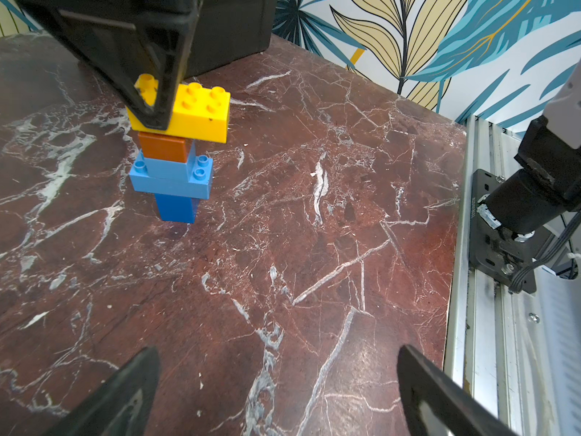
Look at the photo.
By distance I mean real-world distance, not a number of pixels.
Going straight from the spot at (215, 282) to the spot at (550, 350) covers 33.8 cm.
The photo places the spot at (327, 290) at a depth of 24.3 cm.
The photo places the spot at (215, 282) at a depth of 21.9 cm.
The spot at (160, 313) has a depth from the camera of 19.4 cm.
